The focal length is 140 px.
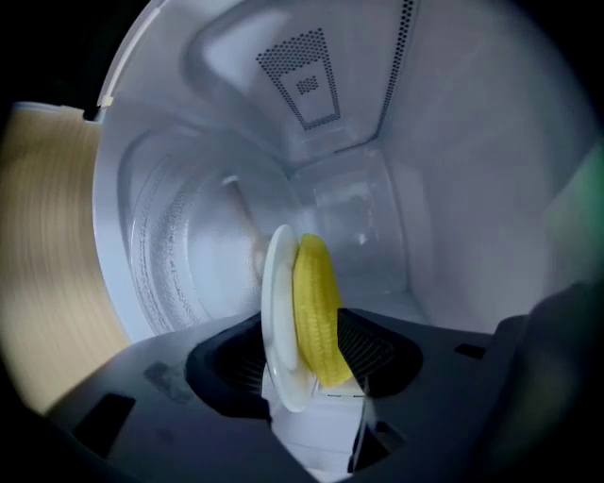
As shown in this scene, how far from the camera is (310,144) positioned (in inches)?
7.34

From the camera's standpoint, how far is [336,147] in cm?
19.6

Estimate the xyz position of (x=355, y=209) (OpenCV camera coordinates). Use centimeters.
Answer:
(8.8, -5.2, 23.1)

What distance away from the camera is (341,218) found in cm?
24.1

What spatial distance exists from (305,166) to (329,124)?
8.4 centimetres

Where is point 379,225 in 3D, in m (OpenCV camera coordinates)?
(0.128, -0.025, 0.221)

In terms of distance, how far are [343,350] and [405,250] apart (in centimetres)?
19.3

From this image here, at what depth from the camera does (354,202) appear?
228 millimetres

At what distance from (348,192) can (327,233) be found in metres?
0.079

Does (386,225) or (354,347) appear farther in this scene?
(386,225)

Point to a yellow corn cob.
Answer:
(316, 302)

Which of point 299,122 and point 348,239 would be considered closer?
point 299,122

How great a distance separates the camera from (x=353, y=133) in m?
0.170

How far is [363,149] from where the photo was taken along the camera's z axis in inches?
7.70

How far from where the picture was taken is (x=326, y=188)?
23.5 cm

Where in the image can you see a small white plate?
(277, 302)

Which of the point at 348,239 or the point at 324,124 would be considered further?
the point at 348,239

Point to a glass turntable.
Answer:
(171, 246)

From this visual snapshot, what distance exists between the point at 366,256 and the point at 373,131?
0.657 ft

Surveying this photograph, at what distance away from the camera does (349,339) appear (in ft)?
0.247
